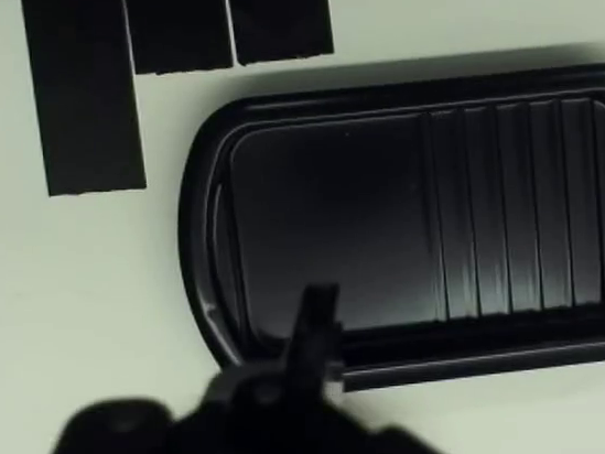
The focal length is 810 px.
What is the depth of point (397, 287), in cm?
43.8
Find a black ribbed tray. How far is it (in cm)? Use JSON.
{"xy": [474, 197], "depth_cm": 43.5}
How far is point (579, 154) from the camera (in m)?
0.436
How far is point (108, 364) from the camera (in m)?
0.439
